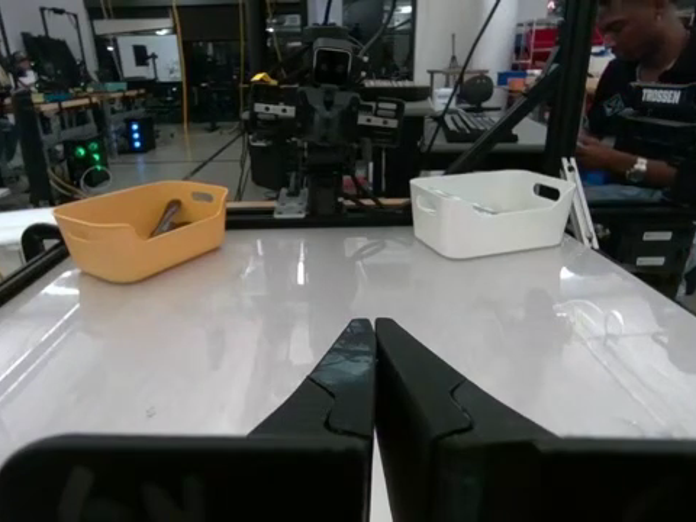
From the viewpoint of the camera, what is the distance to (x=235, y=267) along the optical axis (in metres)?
0.614

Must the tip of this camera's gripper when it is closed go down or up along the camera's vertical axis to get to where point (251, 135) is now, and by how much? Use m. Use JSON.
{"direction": "up", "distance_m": 0.176}

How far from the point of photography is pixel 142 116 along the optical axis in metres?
3.531

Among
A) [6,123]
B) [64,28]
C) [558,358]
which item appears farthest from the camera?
[64,28]

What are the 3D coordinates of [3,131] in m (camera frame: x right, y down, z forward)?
(-2.246, -0.848, 2.930)

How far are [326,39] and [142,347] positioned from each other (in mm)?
409

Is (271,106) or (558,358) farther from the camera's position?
(271,106)

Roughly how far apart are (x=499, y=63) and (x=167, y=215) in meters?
3.240

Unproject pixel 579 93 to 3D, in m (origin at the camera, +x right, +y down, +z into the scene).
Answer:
(0.340, -0.247, 0.707)

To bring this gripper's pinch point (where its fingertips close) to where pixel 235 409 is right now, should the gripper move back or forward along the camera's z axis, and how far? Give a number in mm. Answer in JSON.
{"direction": "forward", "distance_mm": 251}

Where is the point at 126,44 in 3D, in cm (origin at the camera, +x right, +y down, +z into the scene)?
(-174.4, -171.0, 360.5)

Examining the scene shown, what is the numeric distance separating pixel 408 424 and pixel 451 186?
26.83 inches

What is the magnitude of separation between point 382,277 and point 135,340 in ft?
0.950

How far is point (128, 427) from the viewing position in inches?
13.50

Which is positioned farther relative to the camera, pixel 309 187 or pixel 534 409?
pixel 309 187

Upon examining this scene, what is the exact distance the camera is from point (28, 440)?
332 mm

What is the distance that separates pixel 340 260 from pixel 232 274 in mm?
143

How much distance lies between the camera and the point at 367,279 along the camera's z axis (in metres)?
0.580

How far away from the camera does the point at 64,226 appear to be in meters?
0.560

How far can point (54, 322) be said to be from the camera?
0.486m

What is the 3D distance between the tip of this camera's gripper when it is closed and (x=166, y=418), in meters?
0.299

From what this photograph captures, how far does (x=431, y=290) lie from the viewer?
55.0cm

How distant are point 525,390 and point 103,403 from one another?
0.342 meters

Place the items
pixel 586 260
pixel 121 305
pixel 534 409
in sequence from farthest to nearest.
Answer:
pixel 586 260, pixel 121 305, pixel 534 409

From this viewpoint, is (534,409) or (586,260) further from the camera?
(586,260)

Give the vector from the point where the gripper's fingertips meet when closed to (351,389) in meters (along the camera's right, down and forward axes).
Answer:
(-0.004, -0.001, -0.038)

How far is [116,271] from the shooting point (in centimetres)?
55.8
